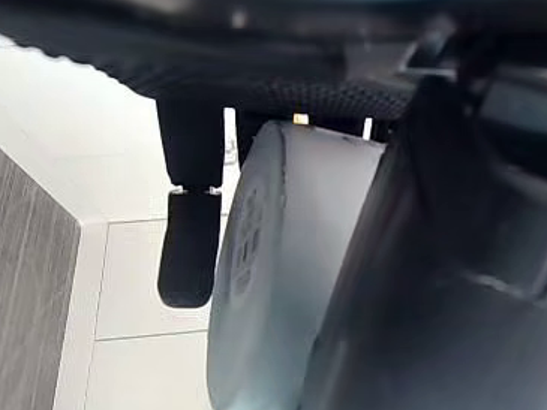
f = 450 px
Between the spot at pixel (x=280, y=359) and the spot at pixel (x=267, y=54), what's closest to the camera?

spot at pixel (x=267, y=54)

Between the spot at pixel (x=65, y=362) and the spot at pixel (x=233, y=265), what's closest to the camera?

spot at pixel (x=233, y=265)

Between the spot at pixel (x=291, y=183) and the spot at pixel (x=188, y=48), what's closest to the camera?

spot at pixel (x=188, y=48)

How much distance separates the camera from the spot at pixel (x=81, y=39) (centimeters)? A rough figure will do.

6

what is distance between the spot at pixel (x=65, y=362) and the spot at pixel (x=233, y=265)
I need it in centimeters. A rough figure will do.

170

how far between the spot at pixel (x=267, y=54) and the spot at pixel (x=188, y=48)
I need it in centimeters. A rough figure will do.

1

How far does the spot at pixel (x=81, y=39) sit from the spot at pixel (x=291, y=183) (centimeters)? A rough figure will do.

5

